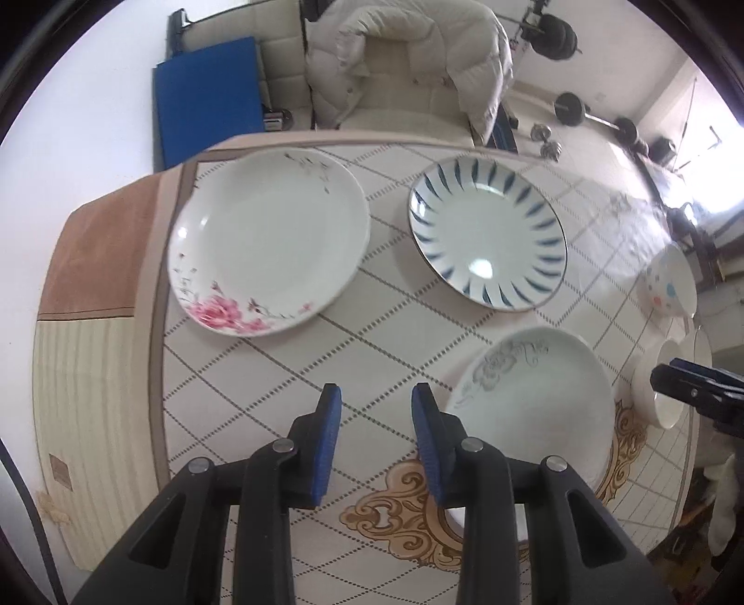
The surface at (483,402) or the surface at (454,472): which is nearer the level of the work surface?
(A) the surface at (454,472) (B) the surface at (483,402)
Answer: B
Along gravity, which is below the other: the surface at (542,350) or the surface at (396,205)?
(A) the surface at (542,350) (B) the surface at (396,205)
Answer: B
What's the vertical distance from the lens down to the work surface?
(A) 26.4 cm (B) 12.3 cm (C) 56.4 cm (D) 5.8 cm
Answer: A
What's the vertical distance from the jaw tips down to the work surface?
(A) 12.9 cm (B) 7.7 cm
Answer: A
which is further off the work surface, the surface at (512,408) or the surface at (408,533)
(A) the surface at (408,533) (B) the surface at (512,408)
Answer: B
